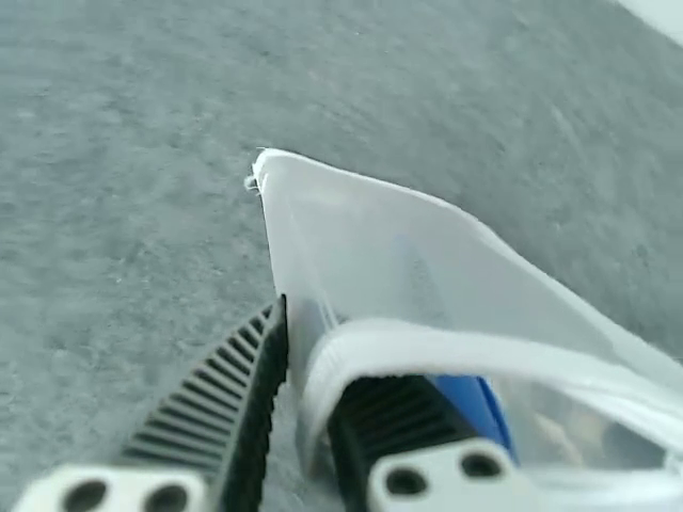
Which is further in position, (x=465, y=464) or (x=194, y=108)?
(x=194, y=108)

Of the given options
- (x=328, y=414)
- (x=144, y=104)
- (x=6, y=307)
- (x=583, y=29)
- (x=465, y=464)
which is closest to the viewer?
(x=465, y=464)

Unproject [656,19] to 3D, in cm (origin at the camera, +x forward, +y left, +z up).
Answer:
(40.0, -26.3, 19.9)

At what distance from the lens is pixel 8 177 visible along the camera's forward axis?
0.916 feet

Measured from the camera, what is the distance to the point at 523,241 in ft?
1.10

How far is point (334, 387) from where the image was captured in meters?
0.10

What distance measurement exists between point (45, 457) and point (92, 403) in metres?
0.03

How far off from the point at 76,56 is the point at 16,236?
0.12m

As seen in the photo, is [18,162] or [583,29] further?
[583,29]

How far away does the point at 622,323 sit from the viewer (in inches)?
13.15

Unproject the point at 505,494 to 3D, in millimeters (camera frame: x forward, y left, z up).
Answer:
(68, -23, -33)

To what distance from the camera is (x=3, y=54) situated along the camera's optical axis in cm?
29.6

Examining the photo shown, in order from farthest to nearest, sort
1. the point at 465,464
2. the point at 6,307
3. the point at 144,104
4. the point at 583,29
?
1. the point at 583,29
2. the point at 144,104
3. the point at 6,307
4. the point at 465,464

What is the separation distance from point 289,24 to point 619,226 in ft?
0.92

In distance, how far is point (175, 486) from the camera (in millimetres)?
71

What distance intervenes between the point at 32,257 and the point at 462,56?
1.048ft

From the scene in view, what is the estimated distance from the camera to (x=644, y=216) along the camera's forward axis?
361 mm

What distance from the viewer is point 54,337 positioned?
0.864 ft

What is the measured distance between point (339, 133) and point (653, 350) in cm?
26.2

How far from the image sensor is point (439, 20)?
37.0 cm

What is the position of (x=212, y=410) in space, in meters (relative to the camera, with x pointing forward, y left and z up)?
(0.088, 0.024, -0.028)

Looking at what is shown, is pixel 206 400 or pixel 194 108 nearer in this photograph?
pixel 206 400
